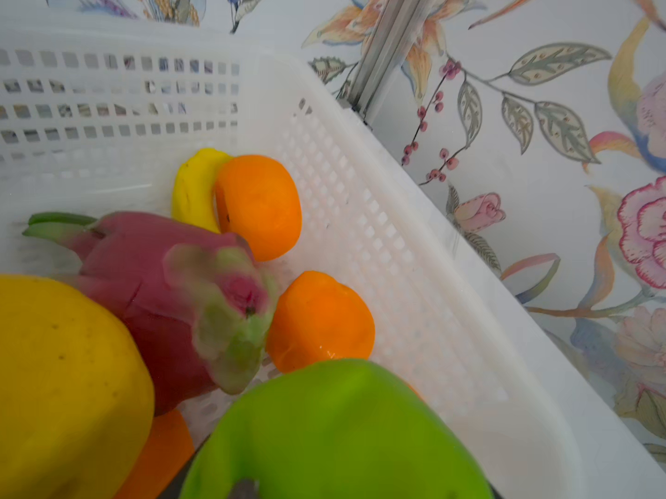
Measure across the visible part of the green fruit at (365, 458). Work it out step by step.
Actual span ≈ 5.6 cm
Endpoints: (195, 458), (473, 458)
Apparent span = 473 − 195 = 278 px
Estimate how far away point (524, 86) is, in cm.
36.4
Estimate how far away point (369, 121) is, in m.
0.525
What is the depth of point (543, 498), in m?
0.152
